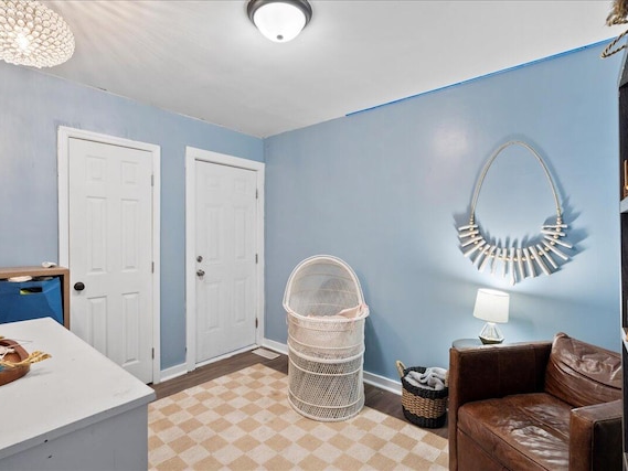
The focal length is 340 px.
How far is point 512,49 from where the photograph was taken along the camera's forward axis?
194 centimetres

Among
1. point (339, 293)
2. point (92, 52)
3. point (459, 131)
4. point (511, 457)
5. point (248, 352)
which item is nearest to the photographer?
point (511, 457)

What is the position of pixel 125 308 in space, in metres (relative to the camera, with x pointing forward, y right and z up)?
(2.63, -1.50, -0.58)

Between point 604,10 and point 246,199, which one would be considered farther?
point 246,199

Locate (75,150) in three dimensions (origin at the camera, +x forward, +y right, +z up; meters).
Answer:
(2.34, -1.69, 0.60)

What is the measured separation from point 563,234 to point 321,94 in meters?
1.83

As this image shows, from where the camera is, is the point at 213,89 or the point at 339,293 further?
the point at 339,293

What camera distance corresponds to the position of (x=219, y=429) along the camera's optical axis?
2172mm

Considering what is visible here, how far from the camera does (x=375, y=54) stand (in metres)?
1.97

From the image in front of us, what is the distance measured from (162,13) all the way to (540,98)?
2172 mm

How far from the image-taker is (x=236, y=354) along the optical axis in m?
3.44

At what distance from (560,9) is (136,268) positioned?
309 centimetres

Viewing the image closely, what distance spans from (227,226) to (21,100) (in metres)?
1.78

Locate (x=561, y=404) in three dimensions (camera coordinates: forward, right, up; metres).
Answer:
(1.67, 1.20, -0.82)

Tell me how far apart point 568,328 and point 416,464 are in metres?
1.19

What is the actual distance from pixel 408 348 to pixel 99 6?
2.85m

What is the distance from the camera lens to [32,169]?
2156mm

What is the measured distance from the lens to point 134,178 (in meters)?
2.64

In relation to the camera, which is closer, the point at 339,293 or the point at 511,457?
the point at 511,457

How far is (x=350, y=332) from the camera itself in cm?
235

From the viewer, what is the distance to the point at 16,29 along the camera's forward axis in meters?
1.26

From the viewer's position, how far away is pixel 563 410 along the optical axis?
5.25 feet

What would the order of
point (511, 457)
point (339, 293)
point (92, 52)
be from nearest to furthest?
point (511, 457), point (92, 52), point (339, 293)
